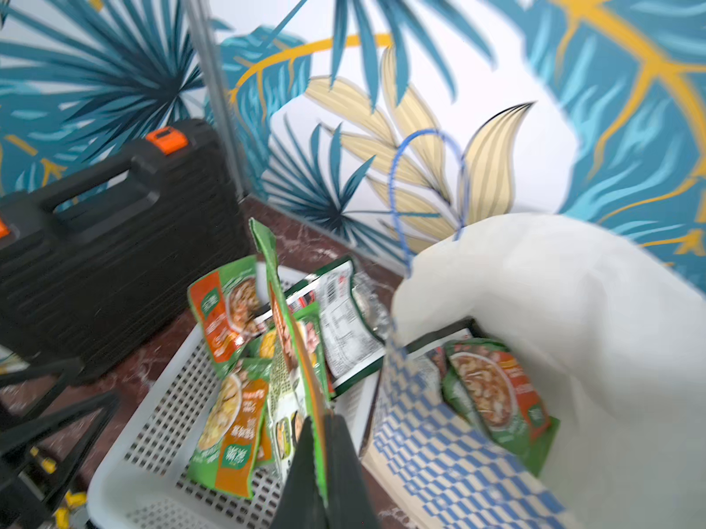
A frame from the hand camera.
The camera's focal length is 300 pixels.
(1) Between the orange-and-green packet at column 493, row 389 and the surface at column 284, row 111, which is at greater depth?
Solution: surface at column 284, row 111
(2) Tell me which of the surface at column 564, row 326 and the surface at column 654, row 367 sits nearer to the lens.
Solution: surface at column 654, row 367
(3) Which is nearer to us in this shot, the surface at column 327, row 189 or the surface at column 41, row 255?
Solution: surface at column 41, row 255
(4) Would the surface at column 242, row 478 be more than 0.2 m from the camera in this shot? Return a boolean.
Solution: true
